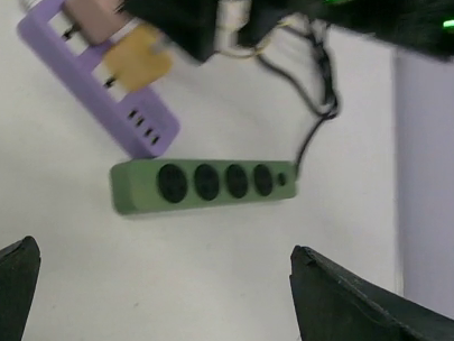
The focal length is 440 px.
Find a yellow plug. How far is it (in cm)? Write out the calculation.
Pixel: (136, 61)
Edge pixels: (114, 77), (159, 44)
Apparent size = sqrt((159 - 114)^2 + (77 - 44)^2) = 56 px
True size ≈ 4.8 cm
Depth = focal length * true size / apparent size = 440 * 4.8 / 56 = 37.7 cm
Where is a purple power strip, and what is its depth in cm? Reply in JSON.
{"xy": [139, 120], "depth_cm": 39.1}
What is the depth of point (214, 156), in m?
0.49
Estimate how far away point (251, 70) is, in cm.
55.5
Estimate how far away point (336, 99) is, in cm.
65.3
